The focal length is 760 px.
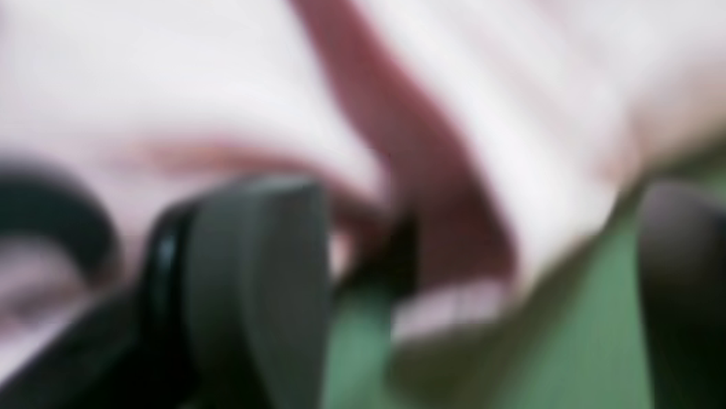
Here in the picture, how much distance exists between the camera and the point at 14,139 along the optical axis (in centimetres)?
15.3

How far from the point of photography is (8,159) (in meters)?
0.151

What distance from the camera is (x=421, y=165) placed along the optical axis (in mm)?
167

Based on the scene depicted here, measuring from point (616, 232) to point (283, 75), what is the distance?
83 mm

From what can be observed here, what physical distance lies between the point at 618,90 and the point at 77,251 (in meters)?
0.122

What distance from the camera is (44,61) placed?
6.19 inches

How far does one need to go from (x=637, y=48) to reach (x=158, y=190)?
115mm

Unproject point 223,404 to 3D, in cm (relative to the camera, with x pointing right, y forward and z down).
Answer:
(-1.5, 8.7, 2.3)

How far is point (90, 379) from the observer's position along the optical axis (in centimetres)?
7.6

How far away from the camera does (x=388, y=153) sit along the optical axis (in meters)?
0.169

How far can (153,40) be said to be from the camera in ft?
0.557

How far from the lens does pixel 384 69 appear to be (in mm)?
172

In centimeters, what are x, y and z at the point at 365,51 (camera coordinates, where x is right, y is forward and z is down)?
(0.2, 17.5, -3.3)

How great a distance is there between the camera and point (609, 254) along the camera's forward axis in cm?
16.8

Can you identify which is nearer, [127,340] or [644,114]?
[127,340]

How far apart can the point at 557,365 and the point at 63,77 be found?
113mm

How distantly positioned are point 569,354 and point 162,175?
9.1 centimetres

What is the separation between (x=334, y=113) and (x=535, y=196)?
0.158ft

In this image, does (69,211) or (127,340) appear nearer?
(127,340)

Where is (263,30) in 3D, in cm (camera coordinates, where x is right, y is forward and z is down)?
(-2.1, 18.1, -3.8)
